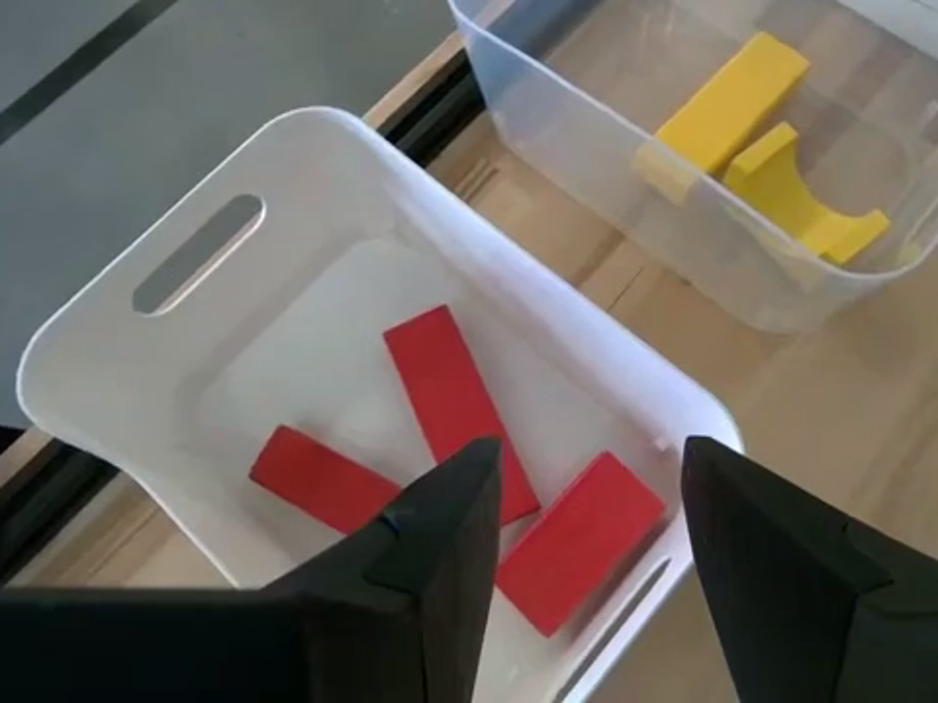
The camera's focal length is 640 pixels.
The estimated width of the red bar block near (590,529) is 2.9 cm.
The red bar block near (590,529) sits 22.0 cm from the camera.
End to end, the red bar block near (590,529) spans about 6.0 cm.
